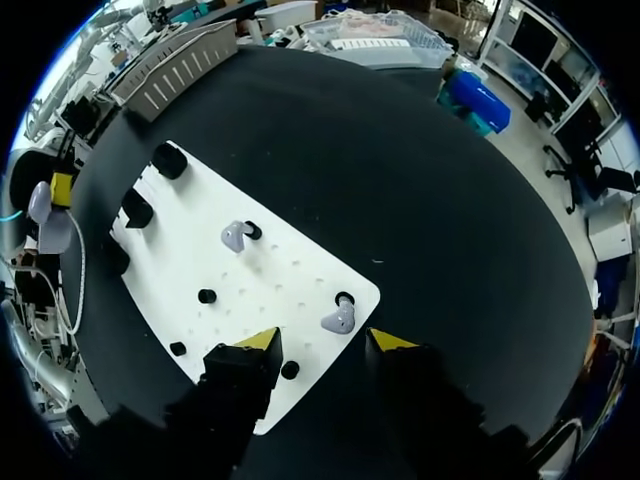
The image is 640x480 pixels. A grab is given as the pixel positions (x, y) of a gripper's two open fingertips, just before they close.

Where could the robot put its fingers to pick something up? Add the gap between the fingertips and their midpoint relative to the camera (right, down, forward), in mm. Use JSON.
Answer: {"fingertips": [[322, 294], [360, 337]], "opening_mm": 37, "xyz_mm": [11, 41, 127]}

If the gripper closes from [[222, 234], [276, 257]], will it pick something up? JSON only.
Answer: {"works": true}

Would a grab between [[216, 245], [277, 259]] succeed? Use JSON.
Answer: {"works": true}

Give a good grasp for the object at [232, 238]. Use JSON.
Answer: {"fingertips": [[220, 243], [275, 241]]}

